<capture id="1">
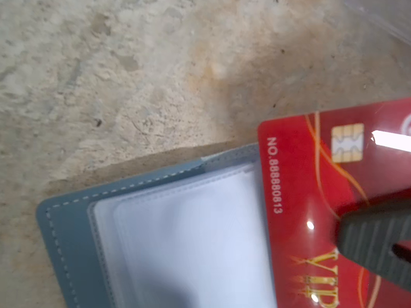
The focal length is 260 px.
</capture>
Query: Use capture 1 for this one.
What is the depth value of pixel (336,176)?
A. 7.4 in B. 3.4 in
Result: B
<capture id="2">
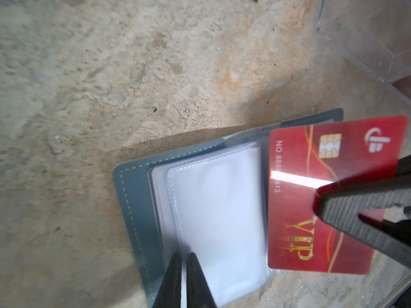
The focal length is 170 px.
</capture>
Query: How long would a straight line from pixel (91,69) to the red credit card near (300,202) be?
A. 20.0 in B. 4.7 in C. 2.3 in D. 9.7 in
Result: B
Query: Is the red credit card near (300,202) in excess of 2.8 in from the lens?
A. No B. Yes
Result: B
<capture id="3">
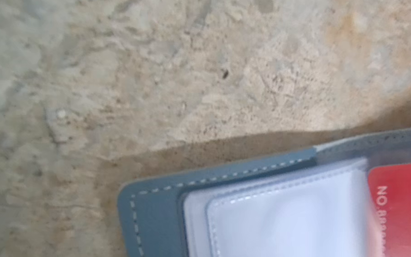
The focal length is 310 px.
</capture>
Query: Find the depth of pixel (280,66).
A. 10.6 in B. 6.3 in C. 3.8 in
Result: C
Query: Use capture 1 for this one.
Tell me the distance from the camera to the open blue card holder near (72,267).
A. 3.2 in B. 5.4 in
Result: A
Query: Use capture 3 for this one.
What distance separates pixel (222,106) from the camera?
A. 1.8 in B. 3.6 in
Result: B
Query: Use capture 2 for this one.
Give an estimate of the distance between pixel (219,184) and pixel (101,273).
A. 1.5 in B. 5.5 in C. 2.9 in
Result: C
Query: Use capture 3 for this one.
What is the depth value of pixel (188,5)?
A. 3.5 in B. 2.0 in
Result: A
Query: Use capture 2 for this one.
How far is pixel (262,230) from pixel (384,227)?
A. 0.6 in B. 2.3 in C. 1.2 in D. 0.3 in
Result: B
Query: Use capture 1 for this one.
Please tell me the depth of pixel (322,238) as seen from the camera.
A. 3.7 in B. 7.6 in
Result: A
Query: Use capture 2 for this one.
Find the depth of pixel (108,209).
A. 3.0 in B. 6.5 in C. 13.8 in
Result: A
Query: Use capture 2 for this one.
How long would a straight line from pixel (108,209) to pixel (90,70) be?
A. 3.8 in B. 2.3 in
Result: B
